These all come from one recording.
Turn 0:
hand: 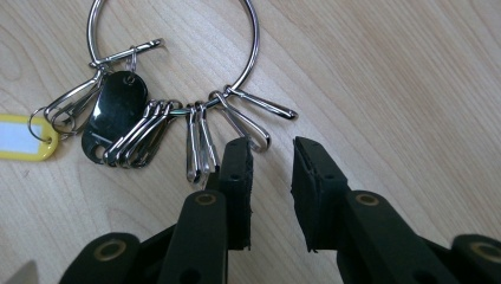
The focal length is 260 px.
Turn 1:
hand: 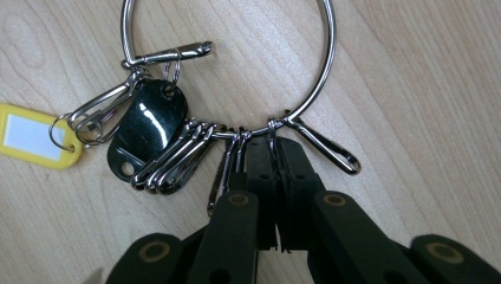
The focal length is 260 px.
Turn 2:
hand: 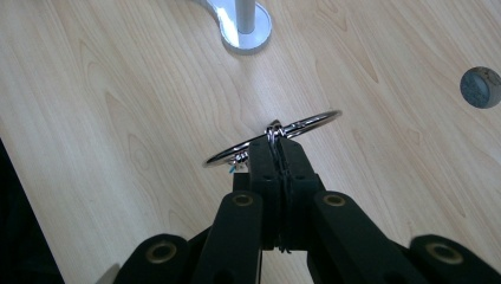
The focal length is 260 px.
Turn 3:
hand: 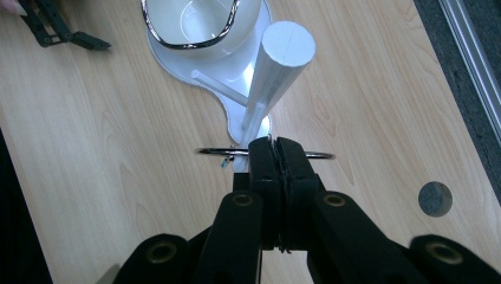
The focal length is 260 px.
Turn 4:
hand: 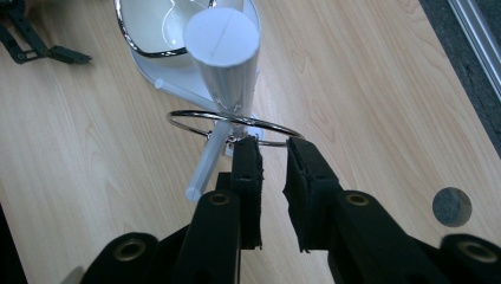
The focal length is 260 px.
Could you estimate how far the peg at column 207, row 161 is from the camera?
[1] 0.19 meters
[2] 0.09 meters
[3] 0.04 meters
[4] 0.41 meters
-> [2]
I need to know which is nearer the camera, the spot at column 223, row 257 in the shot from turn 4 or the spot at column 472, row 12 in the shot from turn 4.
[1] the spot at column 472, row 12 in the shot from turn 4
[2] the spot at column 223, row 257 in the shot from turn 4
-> [2]
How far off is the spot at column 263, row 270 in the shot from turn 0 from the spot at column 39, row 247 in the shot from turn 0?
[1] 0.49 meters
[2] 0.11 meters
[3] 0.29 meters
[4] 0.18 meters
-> [2]
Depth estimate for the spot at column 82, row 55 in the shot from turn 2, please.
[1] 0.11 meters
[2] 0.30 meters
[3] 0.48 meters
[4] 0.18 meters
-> [2]
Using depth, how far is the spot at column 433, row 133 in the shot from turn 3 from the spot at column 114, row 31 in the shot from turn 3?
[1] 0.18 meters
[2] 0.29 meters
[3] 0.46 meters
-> [3]
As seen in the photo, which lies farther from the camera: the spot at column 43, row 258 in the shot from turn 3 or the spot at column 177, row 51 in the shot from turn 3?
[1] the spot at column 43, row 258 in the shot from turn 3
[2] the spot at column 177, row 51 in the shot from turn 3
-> [1]
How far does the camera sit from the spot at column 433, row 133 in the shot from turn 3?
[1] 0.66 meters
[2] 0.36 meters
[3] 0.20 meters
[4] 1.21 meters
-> [2]
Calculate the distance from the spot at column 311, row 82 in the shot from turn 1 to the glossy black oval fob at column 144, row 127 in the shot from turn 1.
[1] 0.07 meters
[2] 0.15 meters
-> [1]
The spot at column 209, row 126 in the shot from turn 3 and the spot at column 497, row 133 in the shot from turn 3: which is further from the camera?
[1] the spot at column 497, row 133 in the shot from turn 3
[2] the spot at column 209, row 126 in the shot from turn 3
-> [1]
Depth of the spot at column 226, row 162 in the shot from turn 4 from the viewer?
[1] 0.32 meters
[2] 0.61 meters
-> [1]
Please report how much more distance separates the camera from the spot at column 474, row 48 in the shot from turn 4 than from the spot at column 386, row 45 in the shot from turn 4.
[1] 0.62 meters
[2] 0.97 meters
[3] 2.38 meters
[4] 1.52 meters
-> [1]
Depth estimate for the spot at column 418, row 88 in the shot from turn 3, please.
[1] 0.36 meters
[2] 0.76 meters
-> [1]
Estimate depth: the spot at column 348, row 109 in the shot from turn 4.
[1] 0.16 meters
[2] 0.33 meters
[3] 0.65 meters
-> [2]
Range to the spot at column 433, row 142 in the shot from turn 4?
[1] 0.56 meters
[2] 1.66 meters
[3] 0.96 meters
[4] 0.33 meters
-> [4]
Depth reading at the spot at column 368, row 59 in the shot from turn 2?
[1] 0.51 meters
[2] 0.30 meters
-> [2]
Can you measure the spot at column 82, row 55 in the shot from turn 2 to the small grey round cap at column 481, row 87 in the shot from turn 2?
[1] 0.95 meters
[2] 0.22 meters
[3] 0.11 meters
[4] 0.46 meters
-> [4]
